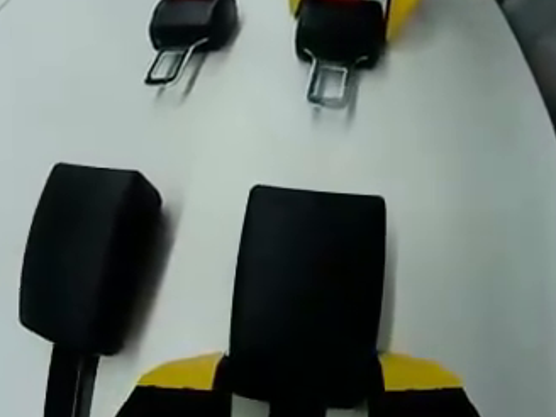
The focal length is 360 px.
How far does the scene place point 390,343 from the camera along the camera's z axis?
0.430ft

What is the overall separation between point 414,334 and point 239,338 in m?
0.072

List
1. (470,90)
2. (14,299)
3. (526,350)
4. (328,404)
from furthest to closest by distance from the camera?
(470,90)
(14,299)
(526,350)
(328,404)

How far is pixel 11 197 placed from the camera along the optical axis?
0.555 feet

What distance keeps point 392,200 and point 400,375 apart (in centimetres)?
8.9

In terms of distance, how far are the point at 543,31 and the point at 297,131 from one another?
0.222m

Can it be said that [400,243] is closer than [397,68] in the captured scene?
Yes

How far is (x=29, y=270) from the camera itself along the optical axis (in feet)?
0.398

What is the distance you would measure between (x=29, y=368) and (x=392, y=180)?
19.7 cm

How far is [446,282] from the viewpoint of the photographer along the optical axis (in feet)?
0.459

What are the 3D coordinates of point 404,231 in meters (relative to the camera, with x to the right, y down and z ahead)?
(0.056, 0.011, 0.152)

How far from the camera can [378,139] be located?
6.83 inches

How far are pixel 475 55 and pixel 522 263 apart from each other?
0.147 meters

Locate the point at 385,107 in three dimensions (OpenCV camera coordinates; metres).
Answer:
(0.058, -0.054, 0.183)

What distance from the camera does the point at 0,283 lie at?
0.480 ft

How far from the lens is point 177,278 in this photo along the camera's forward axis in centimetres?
14.7

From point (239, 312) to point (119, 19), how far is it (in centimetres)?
25.1

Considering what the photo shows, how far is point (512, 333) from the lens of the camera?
12.7 cm

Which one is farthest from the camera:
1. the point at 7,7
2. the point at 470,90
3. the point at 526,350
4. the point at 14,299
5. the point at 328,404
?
the point at 7,7

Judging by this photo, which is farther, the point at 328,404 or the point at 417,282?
the point at 417,282

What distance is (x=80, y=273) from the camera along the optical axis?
120mm

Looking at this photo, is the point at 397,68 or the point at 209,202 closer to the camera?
the point at 209,202

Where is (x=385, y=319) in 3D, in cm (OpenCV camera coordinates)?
(4.3, 4.5, 13.5)
